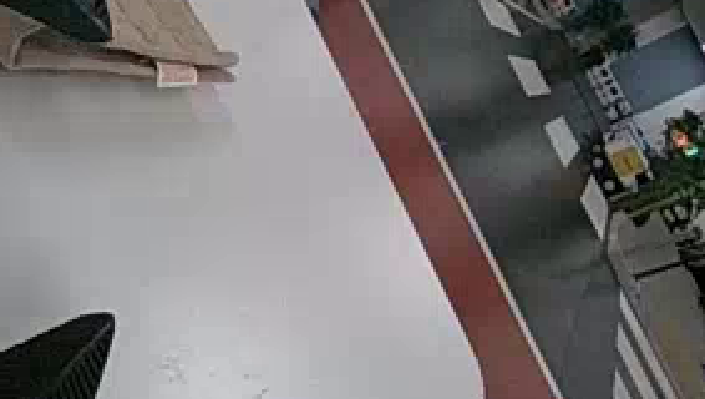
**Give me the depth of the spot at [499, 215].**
about 3.63 m

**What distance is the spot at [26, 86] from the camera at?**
about 0.25 m

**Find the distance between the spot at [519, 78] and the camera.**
about 6.62 m

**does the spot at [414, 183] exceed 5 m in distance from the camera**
no

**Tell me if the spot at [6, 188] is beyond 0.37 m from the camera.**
no

